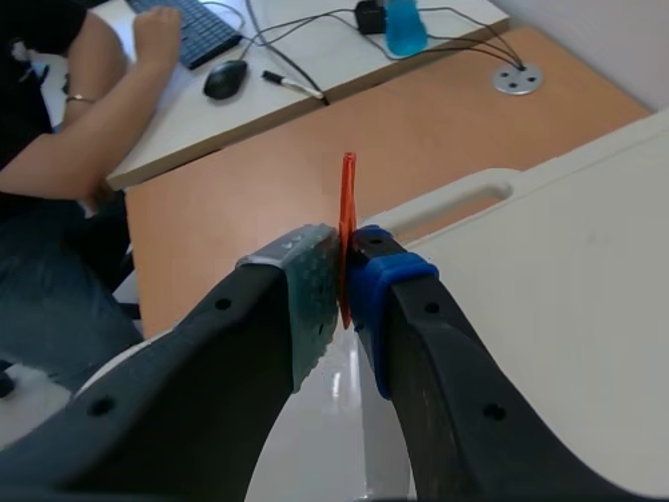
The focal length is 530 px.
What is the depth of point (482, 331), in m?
0.292
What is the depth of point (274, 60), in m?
0.905
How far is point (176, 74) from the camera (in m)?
0.938
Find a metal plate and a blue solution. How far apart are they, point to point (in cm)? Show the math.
Metal plate: pixel (512, 80), depth ≈ 77.7 cm
Blue solution: pixel (405, 30), depth ≈ 83.6 cm
Offset in the image plane ≈ 18.6 cm
Depth offset = 83.6 - 77.7 = 5.9 cm
Total distance = √(offset in the image plane² + depth offset²) = √(18.6² + 5.9²) = 19.5 cm
